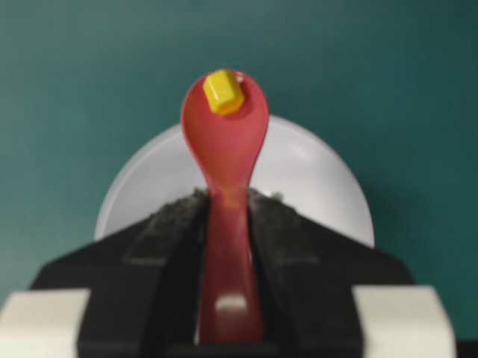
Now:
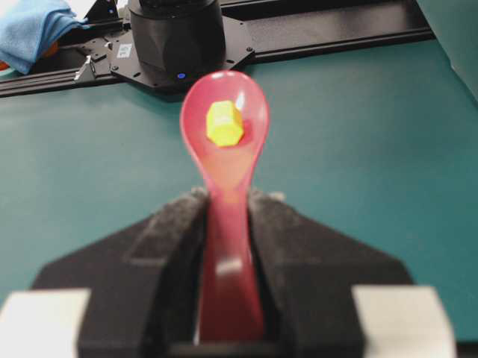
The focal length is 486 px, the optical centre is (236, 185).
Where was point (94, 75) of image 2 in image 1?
out of view
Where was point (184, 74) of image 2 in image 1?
out of view
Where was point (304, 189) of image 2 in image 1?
[325, 37]
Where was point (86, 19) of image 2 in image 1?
out of view
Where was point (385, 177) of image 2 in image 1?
[434, 16]
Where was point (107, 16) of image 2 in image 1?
out of view
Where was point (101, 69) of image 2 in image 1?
out of view
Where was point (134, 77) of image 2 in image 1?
out of view
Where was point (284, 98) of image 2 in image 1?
out of view
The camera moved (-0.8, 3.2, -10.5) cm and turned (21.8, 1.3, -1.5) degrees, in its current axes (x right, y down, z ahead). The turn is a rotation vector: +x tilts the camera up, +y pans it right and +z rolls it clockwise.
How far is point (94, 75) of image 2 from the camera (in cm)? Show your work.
Match in image 1: out of view, so can't triangulate
Estimated depth ≈ 70.0 cm
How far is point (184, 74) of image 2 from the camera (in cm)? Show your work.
Match in image 1: out of view, so can't triangulate
Estimated depth ≈ 65.7 cm
